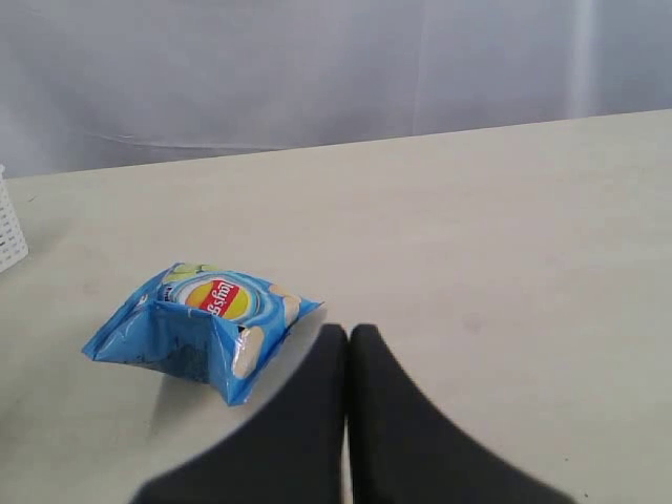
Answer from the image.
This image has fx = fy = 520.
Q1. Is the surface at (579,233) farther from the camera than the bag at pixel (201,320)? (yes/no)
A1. Yes

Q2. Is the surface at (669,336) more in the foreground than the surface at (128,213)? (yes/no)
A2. Yes

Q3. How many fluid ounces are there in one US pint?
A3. 16 US fluid ounces.

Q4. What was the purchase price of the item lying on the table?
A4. The photo does not indicate its price.

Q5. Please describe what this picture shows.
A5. A crumpled blue snack packet lies on a pale, flat surface, with dark gripper fingers in the foreground and part of a white object at the left edge.

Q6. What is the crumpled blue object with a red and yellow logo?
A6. It is a bag of Lay's chips.

